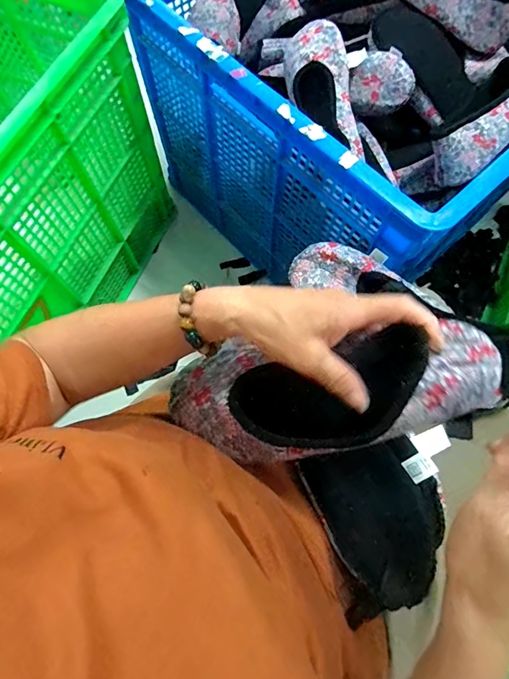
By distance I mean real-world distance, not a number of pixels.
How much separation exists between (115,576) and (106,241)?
0.703 m

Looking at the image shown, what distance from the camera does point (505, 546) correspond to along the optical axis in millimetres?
246

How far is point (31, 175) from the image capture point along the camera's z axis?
0.561m

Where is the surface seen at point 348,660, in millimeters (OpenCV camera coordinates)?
(69, 233, 342)

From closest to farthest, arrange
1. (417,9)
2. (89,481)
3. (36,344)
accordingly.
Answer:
(89,481) → (36,344) → (417,9)

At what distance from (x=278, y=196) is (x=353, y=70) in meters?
0.220

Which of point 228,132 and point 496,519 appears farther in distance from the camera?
point 228,132

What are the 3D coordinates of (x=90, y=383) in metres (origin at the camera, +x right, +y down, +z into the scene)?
(-0.138, 0.034, 0.357)

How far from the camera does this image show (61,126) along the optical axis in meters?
0.563

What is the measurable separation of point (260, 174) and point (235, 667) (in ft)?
2.102

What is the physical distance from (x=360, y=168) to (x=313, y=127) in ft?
0.258

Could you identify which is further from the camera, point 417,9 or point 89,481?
point 417,9

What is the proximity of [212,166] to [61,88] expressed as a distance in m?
0.333

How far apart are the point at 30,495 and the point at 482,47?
0.802 meters

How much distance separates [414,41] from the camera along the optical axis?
2.062 ft

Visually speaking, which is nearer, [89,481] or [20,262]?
[89,481]

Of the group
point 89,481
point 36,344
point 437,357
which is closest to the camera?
point 89,481

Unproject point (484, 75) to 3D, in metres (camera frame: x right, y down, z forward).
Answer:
(0.372, -0.429, 0.629)

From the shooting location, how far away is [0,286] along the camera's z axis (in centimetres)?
59.5

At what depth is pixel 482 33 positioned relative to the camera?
0.585 metres

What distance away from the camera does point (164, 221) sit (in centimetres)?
100.5

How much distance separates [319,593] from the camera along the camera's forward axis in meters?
0.337

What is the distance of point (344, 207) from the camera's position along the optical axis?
577mm
